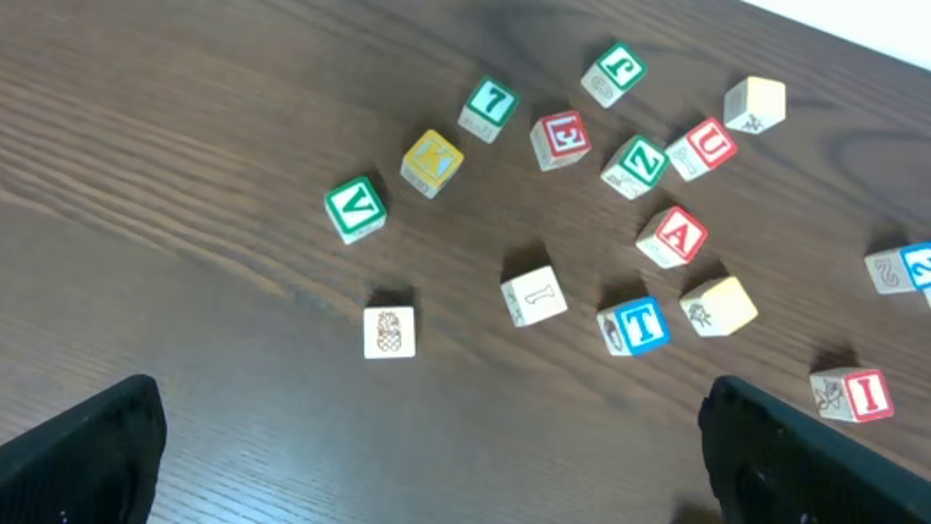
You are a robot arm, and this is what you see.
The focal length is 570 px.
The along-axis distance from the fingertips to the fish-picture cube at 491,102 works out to 12.4 inches.
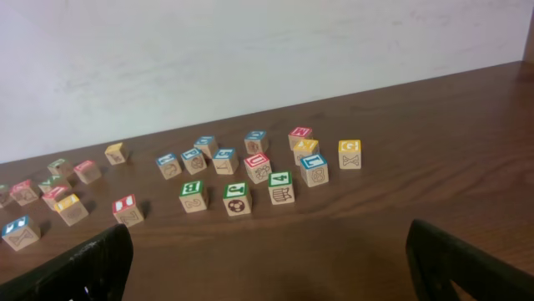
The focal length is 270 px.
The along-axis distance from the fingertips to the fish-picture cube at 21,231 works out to 8.5 inches.
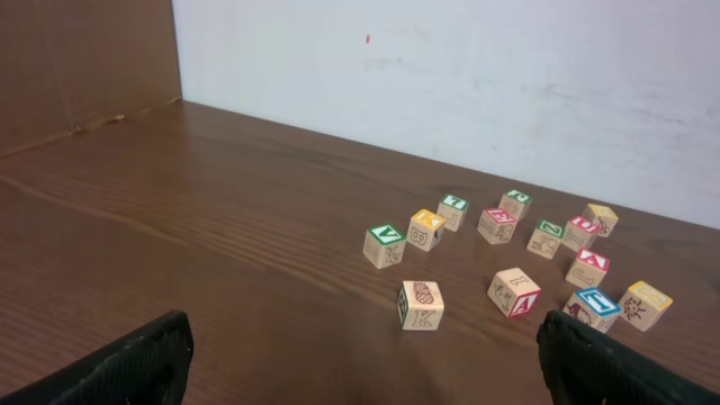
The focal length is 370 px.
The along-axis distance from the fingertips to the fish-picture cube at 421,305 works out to 6.1 inches.
